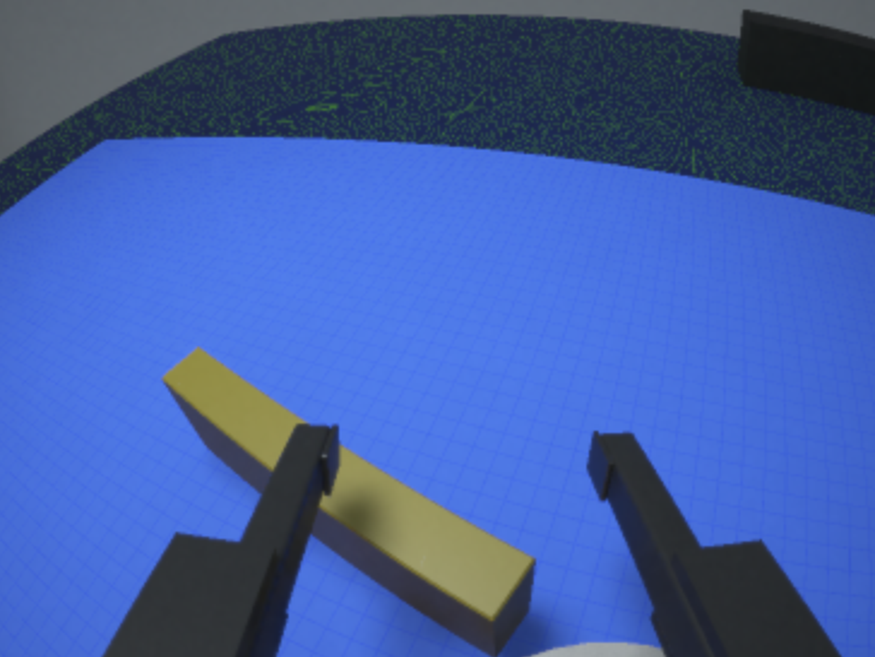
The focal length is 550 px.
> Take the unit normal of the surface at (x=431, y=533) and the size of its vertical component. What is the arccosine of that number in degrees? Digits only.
0
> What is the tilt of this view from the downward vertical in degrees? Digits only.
47
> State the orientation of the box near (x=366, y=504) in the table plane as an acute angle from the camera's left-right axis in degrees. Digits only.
36
